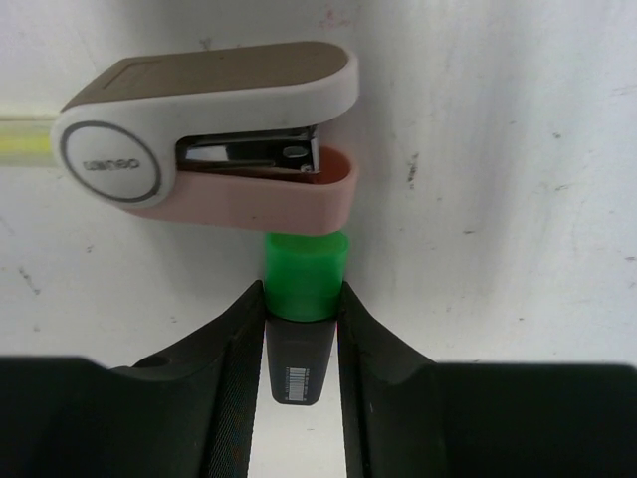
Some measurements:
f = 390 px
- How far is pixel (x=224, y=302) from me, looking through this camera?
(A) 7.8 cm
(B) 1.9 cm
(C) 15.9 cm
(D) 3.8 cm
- C
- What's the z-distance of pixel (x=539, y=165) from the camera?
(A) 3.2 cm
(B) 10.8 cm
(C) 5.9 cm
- B
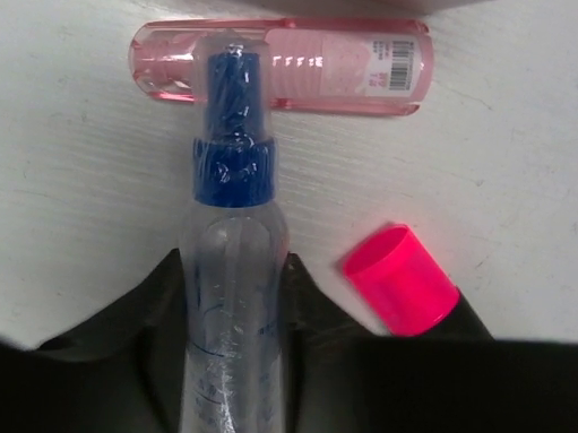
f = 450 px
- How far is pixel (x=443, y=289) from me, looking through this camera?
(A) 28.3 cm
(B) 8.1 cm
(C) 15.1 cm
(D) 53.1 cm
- C
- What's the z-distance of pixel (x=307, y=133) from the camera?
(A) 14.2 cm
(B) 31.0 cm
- A
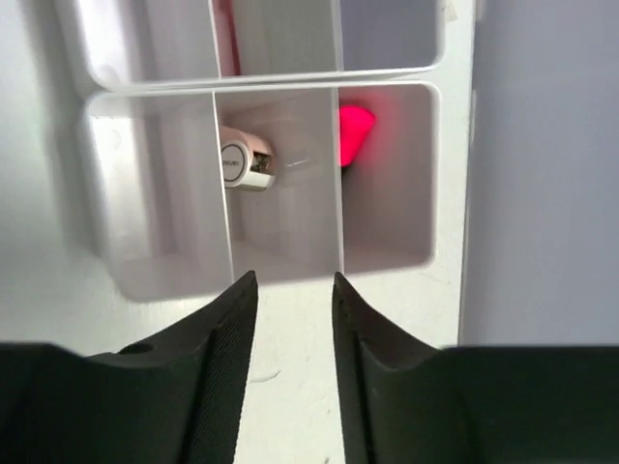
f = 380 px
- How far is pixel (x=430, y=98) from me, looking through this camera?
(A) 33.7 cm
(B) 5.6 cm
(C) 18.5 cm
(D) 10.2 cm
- C
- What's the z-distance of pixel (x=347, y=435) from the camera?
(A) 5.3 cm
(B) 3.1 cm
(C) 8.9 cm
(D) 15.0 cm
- C
